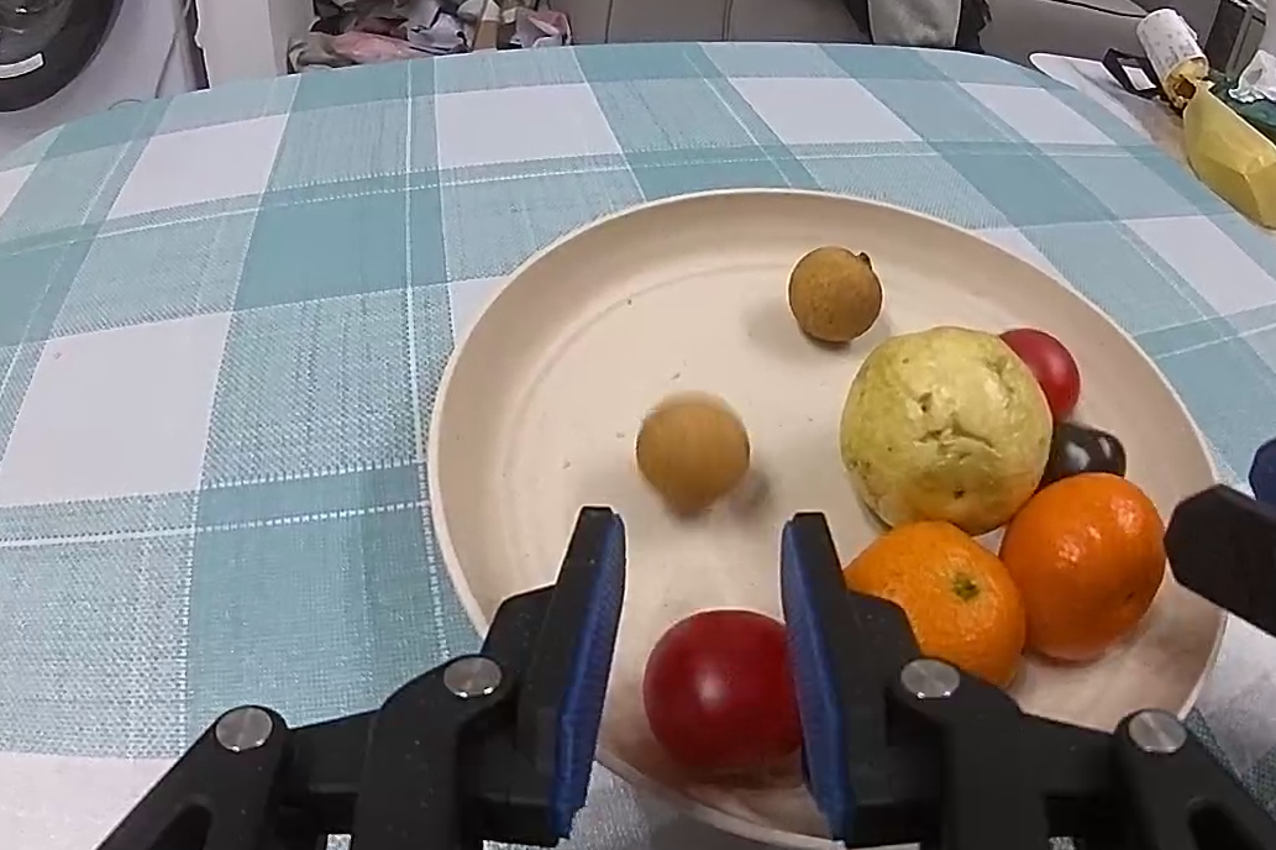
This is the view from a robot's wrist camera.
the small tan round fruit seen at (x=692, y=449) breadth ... 0.029 m
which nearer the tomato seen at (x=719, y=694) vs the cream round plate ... The tomato
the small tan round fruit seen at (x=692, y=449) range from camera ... 0.199 m
